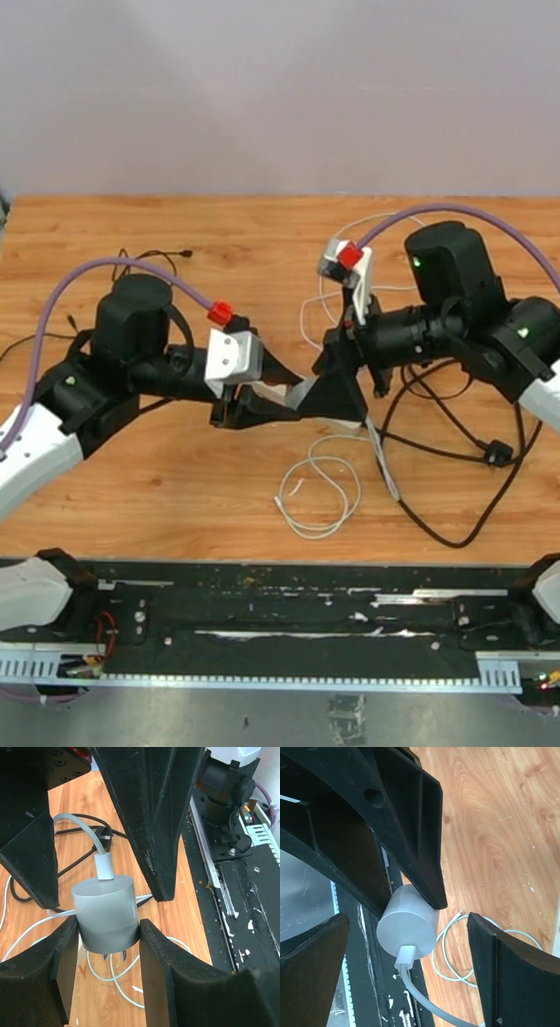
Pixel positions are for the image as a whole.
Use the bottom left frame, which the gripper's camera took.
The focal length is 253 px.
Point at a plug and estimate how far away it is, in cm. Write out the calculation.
Position in the image: (104, 907)
Edge pixels: (101, 880), (112, 953)
Size in pixels = √((112 - 101)² + (953 - 880)²) = 74 px
Physical size ≈ 3.9 cm
Depth = focal length × physical size / size in pixels = 253 × 3.9 / 74 = 13.3 cm
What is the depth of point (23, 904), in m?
0.493
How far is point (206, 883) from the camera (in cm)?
45.4
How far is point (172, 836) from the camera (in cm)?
11.0
